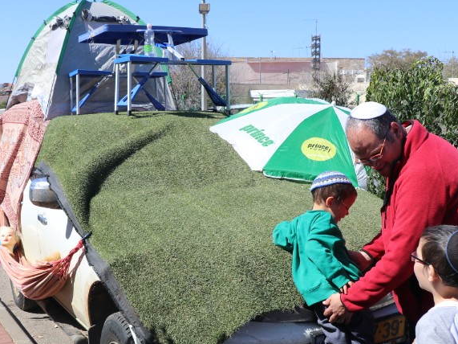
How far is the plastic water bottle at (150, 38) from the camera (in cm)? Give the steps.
Endpoints: (147, 24), (154, 56)
Physical size ≈ 38.2 cm
Apparent size = √((154 - 147)² + (56 - 24)²) = 33 px
Focal length ≈ 610 px
Distance from the camera = focal length × physical size / apparent size = 610 × 38.2 / 33 = 706.1 cm
